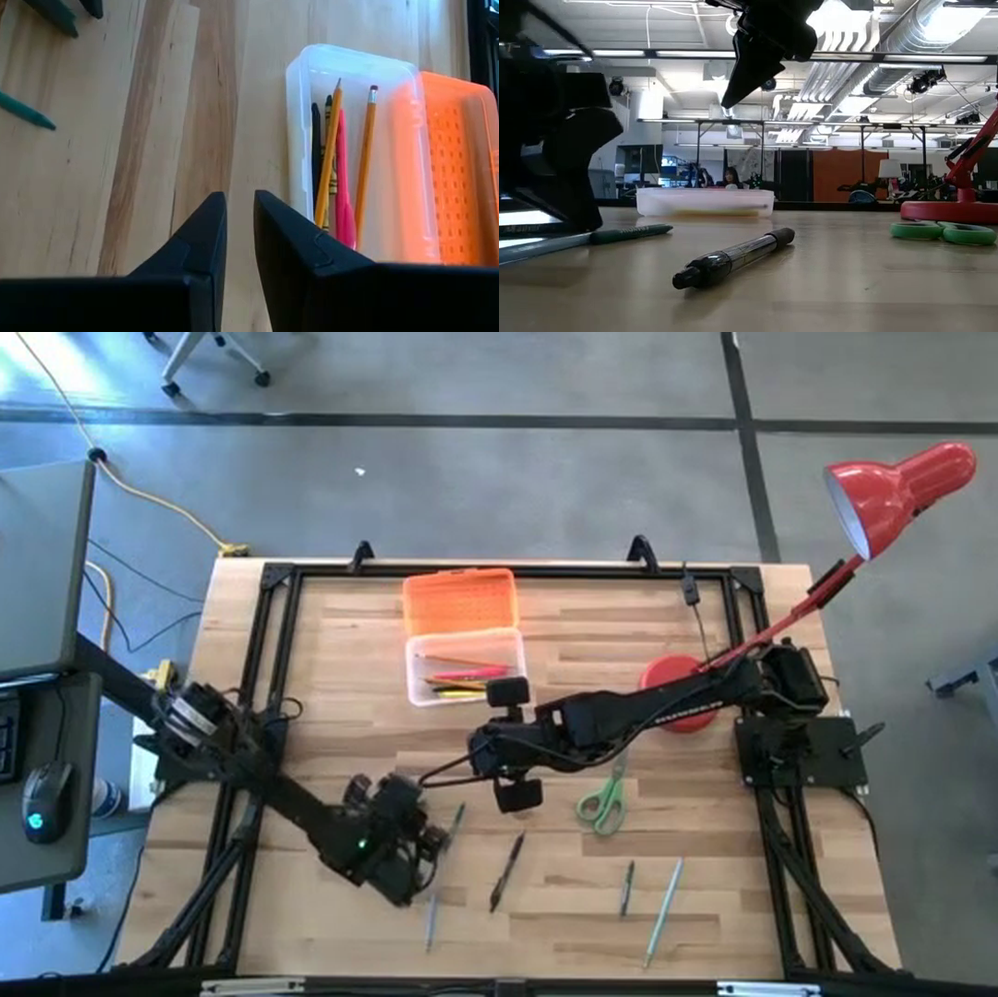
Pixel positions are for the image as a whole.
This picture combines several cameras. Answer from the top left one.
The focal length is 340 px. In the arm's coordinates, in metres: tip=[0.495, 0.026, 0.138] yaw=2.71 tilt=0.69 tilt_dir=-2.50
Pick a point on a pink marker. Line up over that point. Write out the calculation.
Pink marker: pixel (344, 198)
Going straight down, the gripper lands at: (148, 216)
Error right in the picture ≈ 0.162 m
Error up in the picture ≈ 0.017 m
Picture right, in the arm's axes = (cos(yaw), sin(yaw)) = (cos(2.71), sin(2.71)) = (-0.908, 0.418)
Picture up, in the arm's axes = (-sin(yaw), cos(yaw)) = (-0.418, -0.908)
Move = error right × picture right + error up × picture up = 0.162 × (-0.908, 0.418) + 0.017 × (-0.418, -0.908) = (-0.154, 0.052) m
Goal = tip + move = (0.495, 0.026) + (-0.154, 0.052) = (0.341, 0.078) m
Length of the move = √((-0.154)² + 0.052²) = 0.163 m
Already lined up (within 0.02 m)? 0.163 ≥ 0.02, so no
